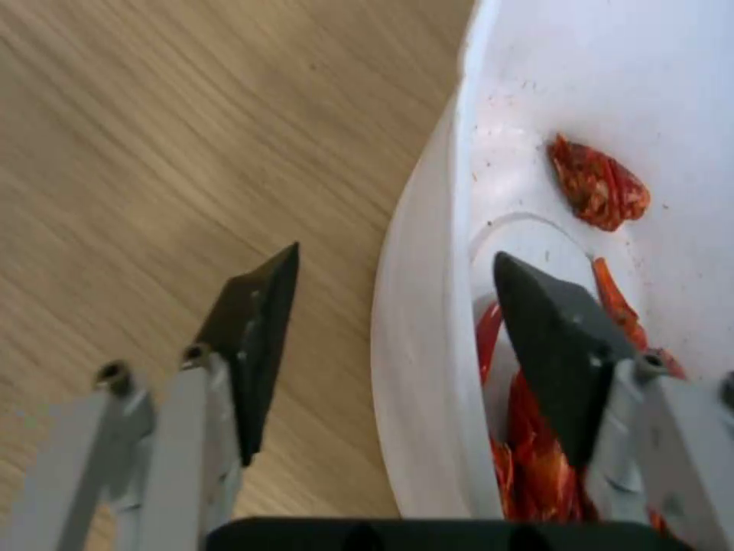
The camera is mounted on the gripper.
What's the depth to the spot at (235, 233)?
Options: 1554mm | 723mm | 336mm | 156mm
156mm
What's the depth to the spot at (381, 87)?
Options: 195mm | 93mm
195mm
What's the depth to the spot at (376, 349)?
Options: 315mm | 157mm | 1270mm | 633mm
157mm
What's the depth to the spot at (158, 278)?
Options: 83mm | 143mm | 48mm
143mm
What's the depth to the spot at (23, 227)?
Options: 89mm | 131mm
131mm
